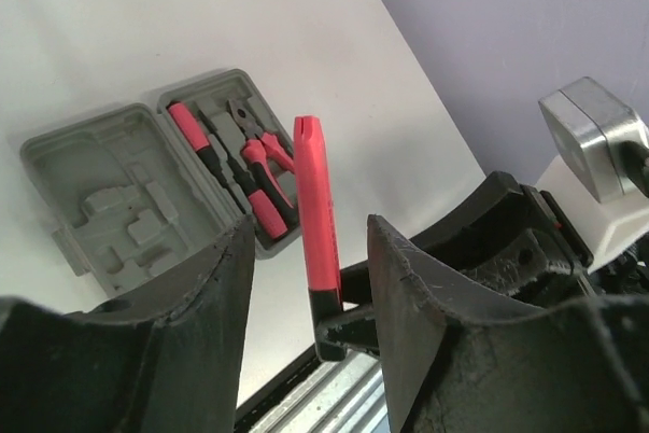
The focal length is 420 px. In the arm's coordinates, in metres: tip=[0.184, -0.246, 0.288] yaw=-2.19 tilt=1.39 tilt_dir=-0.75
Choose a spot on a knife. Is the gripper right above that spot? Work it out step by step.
Knife: pixel (315, 208)
Going straight down, the gripper lands at: (133, 322)
Offset right in the picture ≈ 0.019 m
Offset up in the picture ≈ 0.021 m
Picture right, in the arm's axes = (cos(yaw), sin(yaw)) = (cos(-2.19), sin(-2.19)) = (-0.580, -0.814)
Picture up, in the arm's axes = (-sin(yaw), cos(yaw)) = (0.814, -0.580)
Move = offset right × picture right + offset up × picture up = 0.019 × (-0.580, -0.814) + 0.021 × (0.814, -0.580) = (0.006, -0.028) m
Goal = tip + move = (0.184, -0.246) + (0.006, -0.028) = (0.190, -0.274) m
Length of the move = √(0.006² + (-0.028)²) = 0.029 m
Lined up (within 0.02 m)? 0.029 ≥ 0.02, so no
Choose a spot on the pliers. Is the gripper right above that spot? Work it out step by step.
Pliers: pixel (257, 141)
Going straight down, the gripper lands at: (133, 322)
Offset right in the picture ≈ 0.092 m
Offset up in the picture ≈ 0.197 m
Picture right, in the arm's axes = (cos(yaw), sin(yaw)) = (cos(-2.19), sin(-2.19)) = (-0.580, -0.814)
Picture up, in the arm's axes = (-sin(yaw), cos(yaw)) = (0.814, -0.580)
Move = offset right × picture right + offset up × picture up = 0.092 × (-0.580, -0.814) + 0.197 × (0.814, -0.580) = (0.107, -0.189) m
Goal = tip + move = (0.184, -0.246) + (0.107, -0.189) = (0.291, -0.435) m
Length of the move = √(0.107² + (-0.189)²) = 0.217 m
Lined up (within 0.02 m)? 0.217 ≥ 0.02, so no
